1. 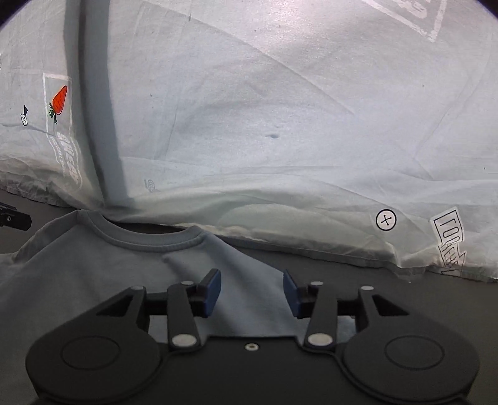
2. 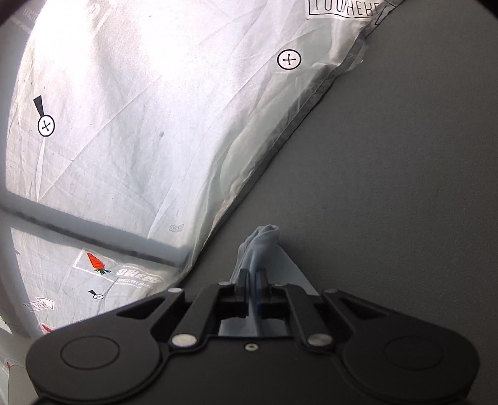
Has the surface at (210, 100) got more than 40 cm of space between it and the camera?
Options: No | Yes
No
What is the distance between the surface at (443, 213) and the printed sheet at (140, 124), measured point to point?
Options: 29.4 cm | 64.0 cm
29.4 cm
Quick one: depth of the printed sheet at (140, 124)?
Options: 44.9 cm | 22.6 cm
22.6 cm
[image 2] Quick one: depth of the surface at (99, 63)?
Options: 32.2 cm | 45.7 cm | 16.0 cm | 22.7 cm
16.0 cm
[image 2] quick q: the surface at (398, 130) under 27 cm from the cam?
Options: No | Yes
Yes
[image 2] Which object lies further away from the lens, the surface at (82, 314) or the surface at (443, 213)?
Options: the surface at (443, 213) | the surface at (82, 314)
the surface at (82, 314)
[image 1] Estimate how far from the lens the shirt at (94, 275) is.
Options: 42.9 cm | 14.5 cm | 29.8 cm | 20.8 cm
20.8 cm
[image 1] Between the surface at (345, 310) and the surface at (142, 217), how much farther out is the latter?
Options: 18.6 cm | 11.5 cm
18.6 cm
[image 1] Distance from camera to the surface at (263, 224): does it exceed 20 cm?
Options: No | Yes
Yes
